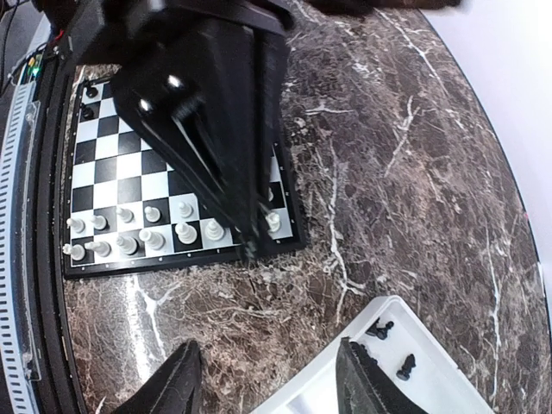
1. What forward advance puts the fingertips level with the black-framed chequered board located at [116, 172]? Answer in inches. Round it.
10 inches
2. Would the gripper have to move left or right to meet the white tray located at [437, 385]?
Right
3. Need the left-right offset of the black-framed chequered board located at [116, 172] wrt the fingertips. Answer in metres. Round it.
Left: 0.18 metres
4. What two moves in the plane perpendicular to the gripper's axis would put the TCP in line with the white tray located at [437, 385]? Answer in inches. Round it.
Right: 8 inches, then down: 10 inches
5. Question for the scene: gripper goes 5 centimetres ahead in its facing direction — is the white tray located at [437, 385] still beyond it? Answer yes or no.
Yes
